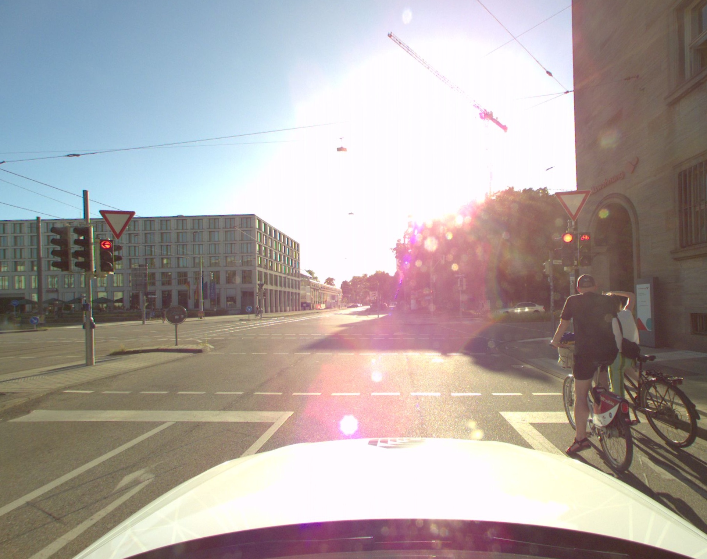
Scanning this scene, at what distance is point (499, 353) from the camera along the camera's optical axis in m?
10.7

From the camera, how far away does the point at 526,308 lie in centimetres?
3079

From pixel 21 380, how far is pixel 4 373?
7.83ft

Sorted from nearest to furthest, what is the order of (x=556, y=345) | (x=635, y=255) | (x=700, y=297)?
(x=556, y=345), (x=700, y=297), (x=635, y=255)

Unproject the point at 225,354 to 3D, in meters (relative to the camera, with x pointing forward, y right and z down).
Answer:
(11.53, -3.92, 2.35)

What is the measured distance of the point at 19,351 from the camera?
15.4 metres

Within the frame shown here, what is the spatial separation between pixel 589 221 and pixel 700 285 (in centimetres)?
549

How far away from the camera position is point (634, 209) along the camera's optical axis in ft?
33.7

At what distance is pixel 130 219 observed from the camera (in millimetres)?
9828

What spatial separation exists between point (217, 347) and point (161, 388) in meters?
6.45

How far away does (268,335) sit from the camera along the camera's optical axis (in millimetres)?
18645

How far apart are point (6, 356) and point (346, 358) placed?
1204cm

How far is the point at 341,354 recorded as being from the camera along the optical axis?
37.0 ft

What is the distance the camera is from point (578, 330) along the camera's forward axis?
3.41 m

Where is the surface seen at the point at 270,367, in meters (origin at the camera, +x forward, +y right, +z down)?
(9.08, -2.04, 2.20)

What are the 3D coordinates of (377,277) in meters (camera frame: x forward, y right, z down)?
(77.37, 5.41, -0.26)

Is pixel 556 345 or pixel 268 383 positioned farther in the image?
pixel 268 383

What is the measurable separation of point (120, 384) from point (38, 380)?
1.78 metres

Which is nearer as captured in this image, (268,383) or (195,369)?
(268,383)

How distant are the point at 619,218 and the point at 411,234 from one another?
127 ft

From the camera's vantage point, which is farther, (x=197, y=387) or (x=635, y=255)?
(x=635, y=255)

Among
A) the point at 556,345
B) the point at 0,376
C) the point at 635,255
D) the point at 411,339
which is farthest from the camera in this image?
the point at 411,339

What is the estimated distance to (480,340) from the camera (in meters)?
14.6
